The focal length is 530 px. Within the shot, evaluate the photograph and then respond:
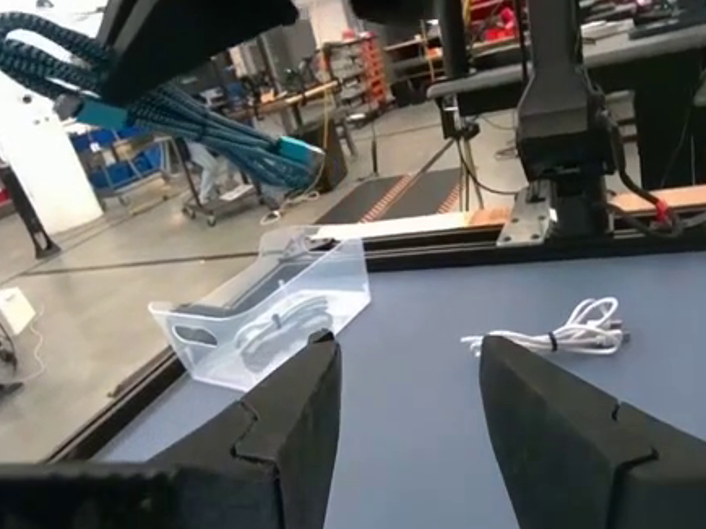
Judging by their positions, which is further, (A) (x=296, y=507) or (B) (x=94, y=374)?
(B) (x=94, y=374)

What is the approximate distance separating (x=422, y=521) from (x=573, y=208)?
0.349 metres

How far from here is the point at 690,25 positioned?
2.768 ft

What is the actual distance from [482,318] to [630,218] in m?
0.197

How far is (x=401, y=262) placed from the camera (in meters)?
0.616

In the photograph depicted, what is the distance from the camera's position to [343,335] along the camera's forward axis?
0.519m

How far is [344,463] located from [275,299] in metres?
0.168

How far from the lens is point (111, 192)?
14.682 feet

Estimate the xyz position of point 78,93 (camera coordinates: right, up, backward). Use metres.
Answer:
(-0.090, 0.056, -0.174)

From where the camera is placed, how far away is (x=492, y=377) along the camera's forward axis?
0.315ft

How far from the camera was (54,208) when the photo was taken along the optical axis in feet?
13.940

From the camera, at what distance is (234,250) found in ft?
10.715

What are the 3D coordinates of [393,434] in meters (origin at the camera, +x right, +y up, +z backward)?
(0.029, -0.120, -0.372)

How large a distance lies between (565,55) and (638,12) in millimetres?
777

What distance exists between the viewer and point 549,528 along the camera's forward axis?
2.95 inches

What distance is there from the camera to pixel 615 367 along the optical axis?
1.214 feet

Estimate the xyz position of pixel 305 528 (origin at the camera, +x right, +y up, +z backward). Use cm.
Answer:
(-0.6, -3.6, -7.2)

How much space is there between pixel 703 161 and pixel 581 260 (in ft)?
1.644

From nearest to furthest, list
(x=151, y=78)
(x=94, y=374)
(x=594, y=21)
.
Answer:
(x=151, y=78), (x=594, y=21), (x=94, y=374)

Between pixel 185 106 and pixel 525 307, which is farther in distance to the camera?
pixel 525 307

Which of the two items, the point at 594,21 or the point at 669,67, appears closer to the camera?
the point at 669,67

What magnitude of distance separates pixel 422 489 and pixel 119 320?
274.4cm

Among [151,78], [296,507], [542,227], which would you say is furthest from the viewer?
[542,227]
